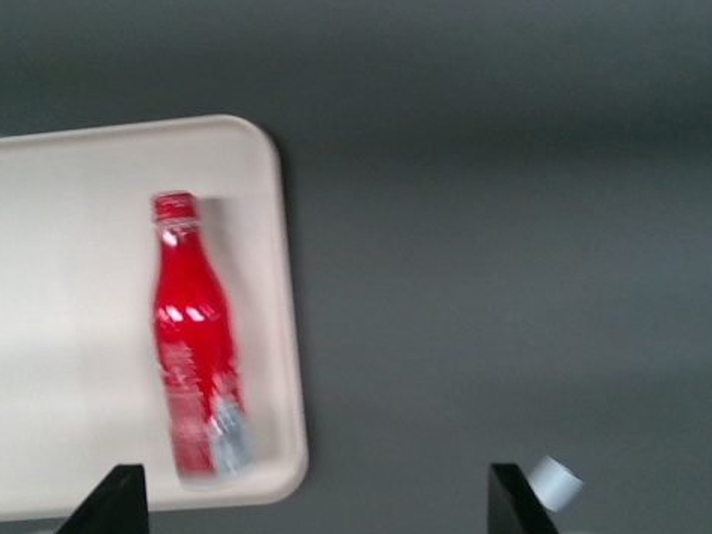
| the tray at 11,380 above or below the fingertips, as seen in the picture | above |
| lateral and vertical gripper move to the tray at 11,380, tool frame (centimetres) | left by 23.8 and down by 5.8 |
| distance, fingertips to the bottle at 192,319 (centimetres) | 23.8 |
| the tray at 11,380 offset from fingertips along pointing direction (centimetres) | 26.1 |
